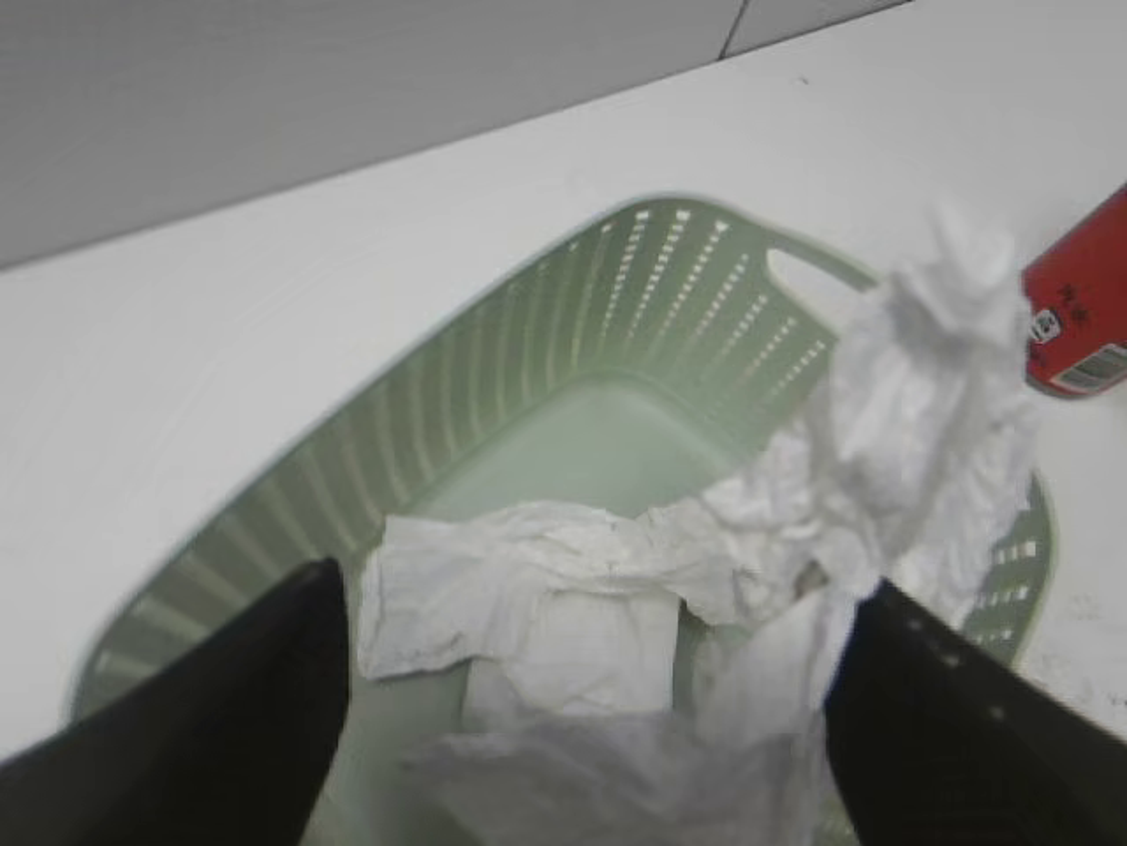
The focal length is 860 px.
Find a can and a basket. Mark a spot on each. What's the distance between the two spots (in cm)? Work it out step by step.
Can: at (1078, 281), depth ≈ 30.2 cm
Basket: at (631, 365), depth ≈ 28.9 cm
Difference in the image plane ≈ 15.8 cm
Depth difference = 30.2 - 28.9 = 1.3 cm
Straight-line distance = √(difference in the image plane² + depth difference²) = √(15.8² + 1.3²) = 15.9 cm
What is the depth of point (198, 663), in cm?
8.9
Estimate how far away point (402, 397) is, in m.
0.209
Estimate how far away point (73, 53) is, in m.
0.237
